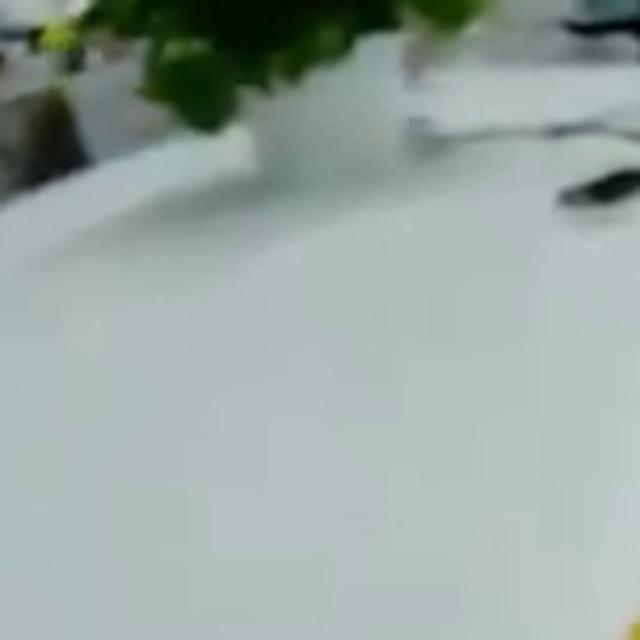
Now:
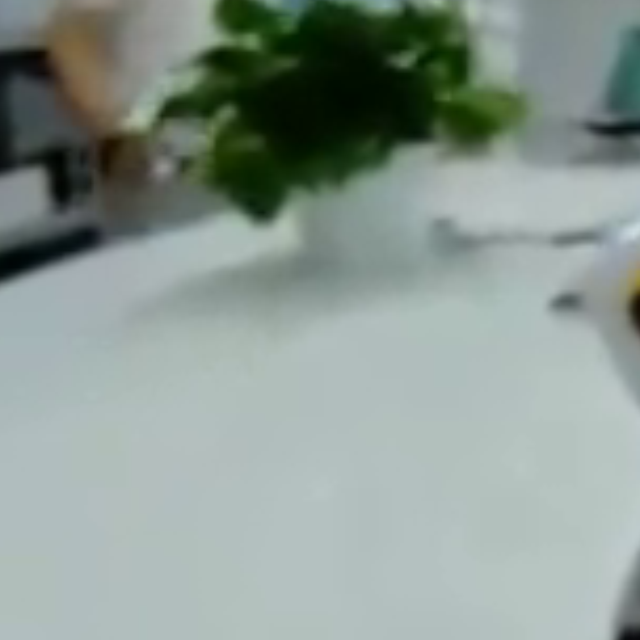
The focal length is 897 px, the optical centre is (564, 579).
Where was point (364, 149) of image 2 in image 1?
[324, 40]
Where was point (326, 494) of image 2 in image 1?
[295, 458]
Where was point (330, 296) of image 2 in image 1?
[297, 213]
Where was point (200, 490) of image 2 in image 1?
[129, 463]
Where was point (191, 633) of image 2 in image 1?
out of view
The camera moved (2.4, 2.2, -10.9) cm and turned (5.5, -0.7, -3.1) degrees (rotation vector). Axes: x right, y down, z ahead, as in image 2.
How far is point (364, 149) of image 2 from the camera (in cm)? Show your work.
In image 1: (324, 40)
Lens distortion: too large to triangulate
Depth ≈ 74.1 cm
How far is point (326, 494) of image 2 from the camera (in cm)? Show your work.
In image 1: (295, 458)
Lens distortion: too large to triangulate
Depth ≈ 41.2 cm
